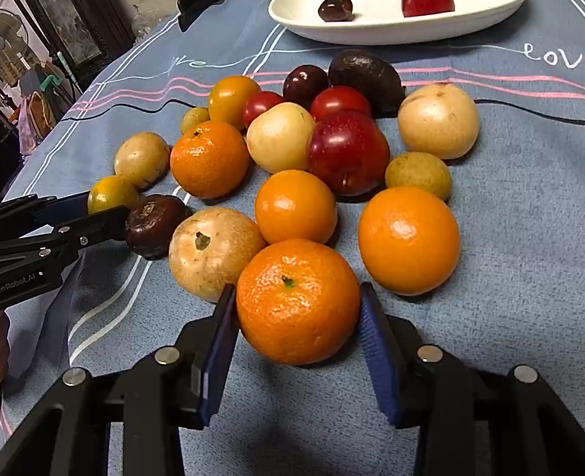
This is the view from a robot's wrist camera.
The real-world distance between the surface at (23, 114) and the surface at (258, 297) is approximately two hundred twenty-two centimetres.
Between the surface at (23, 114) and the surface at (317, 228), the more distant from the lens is the surface at (23, 114).
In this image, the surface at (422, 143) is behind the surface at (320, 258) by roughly three centimetres.
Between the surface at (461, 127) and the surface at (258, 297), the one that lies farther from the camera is the surface at (461, 127).
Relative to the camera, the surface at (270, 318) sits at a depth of ten centimetres.
